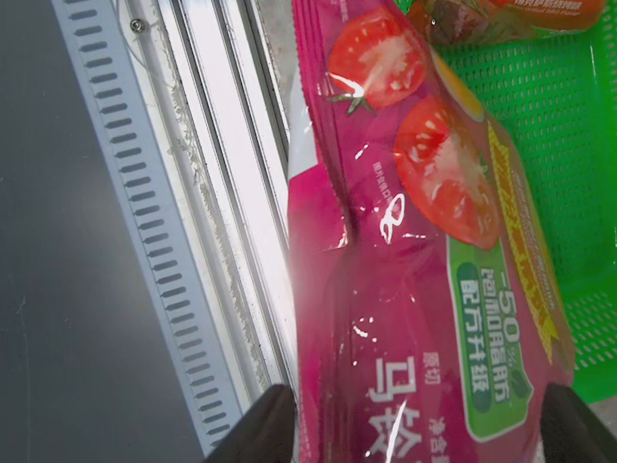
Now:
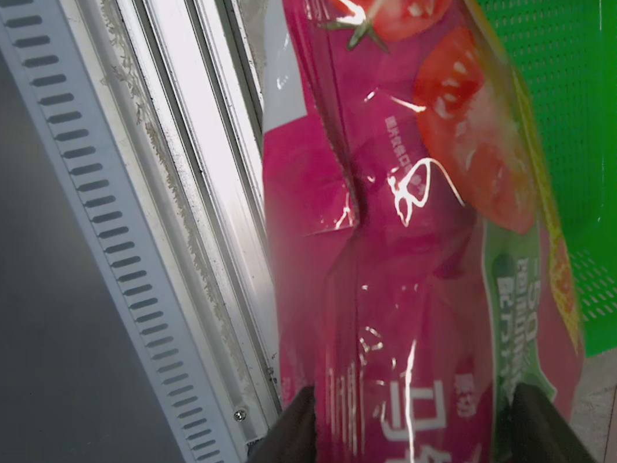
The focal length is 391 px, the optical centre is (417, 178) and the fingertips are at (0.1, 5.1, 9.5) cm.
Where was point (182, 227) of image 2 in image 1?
[225, 273]
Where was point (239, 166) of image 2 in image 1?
[274, 216]
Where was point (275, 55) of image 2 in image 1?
[296, 122]
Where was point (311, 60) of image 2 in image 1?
[320, 124]
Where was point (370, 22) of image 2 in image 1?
[363, 95]
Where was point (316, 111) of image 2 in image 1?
[323, 160]
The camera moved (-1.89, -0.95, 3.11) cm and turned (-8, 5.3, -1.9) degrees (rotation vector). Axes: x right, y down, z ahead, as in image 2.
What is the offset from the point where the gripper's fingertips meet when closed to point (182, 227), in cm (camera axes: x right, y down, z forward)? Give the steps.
Same point in image 1: (225, 273)
Lens distortion: small, but non-square pixels can throw off triangulation
Estimated depth ≈ 29.3 cm
Right of the camera ≈ -17.6 cm
Down from the camera ≈ 3.4 cm
From the fingertips = (right, down, depth) - fingertips = (-17.6, 3.4, 29.3) - (0.1, 5.1, 9.5) = (-17.7, -1.7, 19.8) cm
If I closed now, would that point be between the fingertips? no
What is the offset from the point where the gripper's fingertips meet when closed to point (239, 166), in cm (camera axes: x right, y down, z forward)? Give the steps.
Same point in image 1: (274, 216)
Lens distortion: small
Without the rotation = (274, 216) rotated by (8, -5.3, 1.9) degrees = (232, 156)
Shift in y = 156 - 166 = -10 px
Pixels from centre = 156 - 178 = -22 px
Depth = (focal length · move down - pixels from centre · move ahead) / shift = (391 · (-0.95) - (-22) · 3.11) / (-10) = (-371.45 - (-68.42)) / (-10) = -303.03 / (-10) = 30.3 cm
Right of the camera = (x - centre x) · depth / focal length = (239 - 417) · 30.3 / 391 = -13.8 cm
Down from the camera = (y - centre y) · depth / focal length = (166 - 178) · 30.3 / 391 = -0.9 cm
From the fingertips = (right, down, depth) - fingertips = (-13.8, -0.9, 30.3) - (0.1, 5.1, 9.5) = (-13.9, -6.0, 20.8) cm
If I closed now, would that point be between the fingertips? no
